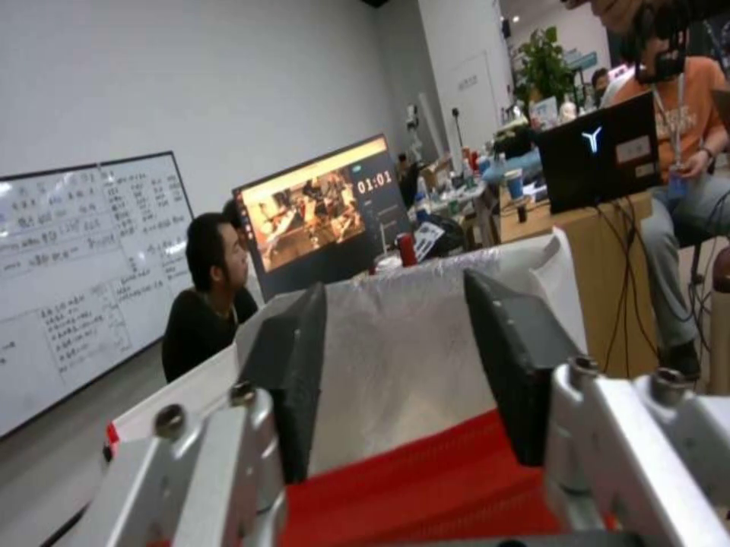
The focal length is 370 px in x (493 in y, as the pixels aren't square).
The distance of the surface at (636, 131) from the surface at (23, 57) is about 2.98 m.
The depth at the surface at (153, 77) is 2.72 m.
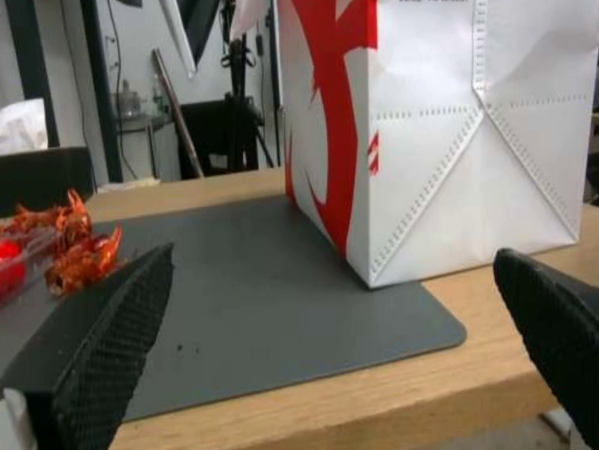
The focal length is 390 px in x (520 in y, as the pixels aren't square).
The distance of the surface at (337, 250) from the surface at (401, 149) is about 0.11 m.
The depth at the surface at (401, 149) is 0.27 m.
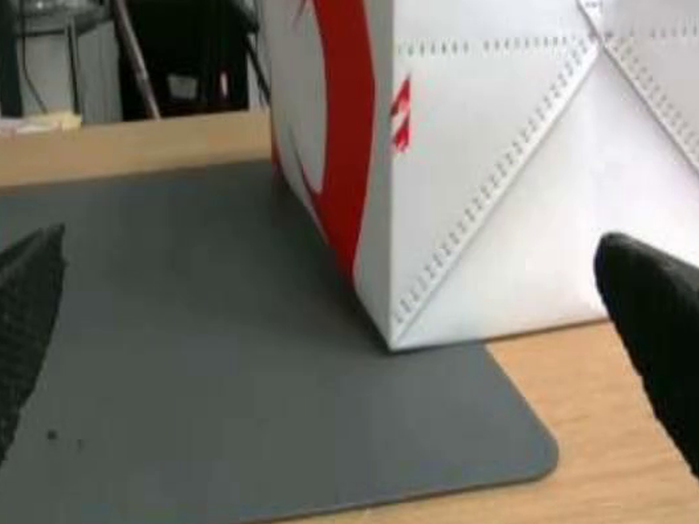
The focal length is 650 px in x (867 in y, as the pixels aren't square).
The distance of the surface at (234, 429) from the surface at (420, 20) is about 0.13 m.
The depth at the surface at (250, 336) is 0.29 m.
